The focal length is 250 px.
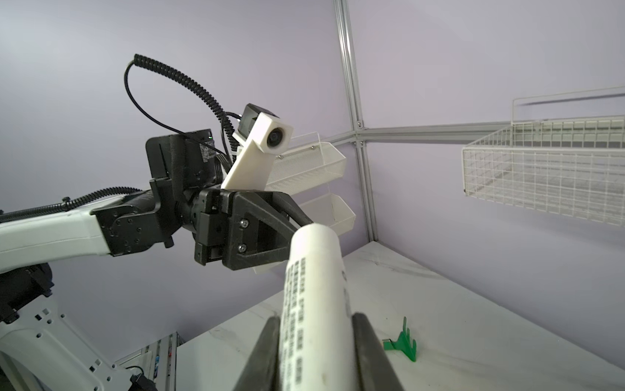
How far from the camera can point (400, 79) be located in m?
0.683

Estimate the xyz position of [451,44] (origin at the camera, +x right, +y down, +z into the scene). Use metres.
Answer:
(0.306, -0.310, 0.536)

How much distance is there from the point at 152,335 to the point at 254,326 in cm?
30.8

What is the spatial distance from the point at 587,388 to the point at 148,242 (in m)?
0.695

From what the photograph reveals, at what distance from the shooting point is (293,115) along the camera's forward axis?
2.624 feet

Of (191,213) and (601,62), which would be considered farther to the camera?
(601,62)

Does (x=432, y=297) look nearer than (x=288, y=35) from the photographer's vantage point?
Yes

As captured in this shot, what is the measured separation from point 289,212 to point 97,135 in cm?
62.5

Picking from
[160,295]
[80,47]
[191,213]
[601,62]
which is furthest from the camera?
[160,295]

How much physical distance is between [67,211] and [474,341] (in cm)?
72.0

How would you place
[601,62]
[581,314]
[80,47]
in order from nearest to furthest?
[601,62], [581,314], [80,47]

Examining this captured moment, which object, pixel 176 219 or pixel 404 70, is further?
pixel 404 70

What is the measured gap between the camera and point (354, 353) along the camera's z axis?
2.85 inches

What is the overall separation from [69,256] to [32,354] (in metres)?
0.184

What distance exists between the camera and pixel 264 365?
0.221ft

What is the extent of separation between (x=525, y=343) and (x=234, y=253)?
606mm

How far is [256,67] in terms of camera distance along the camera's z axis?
0.727 m

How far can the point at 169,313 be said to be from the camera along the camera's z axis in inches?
29.61

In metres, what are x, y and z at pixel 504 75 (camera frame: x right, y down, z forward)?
(0.367, -0.213, 0.465)

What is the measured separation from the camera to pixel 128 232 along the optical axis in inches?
11.31

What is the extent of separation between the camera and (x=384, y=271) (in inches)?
31.39

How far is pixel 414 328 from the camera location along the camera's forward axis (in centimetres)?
58.7

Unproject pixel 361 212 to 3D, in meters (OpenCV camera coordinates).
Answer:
(0.197, 0.060, 0.994)
